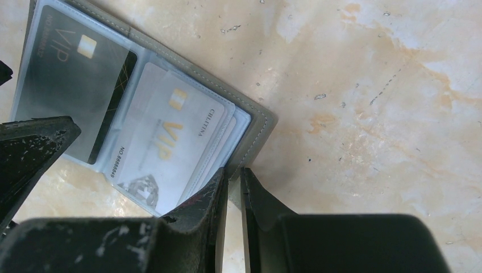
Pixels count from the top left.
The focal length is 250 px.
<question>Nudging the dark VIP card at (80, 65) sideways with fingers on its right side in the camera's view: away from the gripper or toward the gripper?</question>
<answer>away from the gripper</answer>
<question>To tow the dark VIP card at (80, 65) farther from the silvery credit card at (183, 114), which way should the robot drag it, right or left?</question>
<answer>left</answer>
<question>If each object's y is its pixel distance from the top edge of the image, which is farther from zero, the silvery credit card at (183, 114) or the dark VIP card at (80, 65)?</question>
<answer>the silvery credit card</answer>
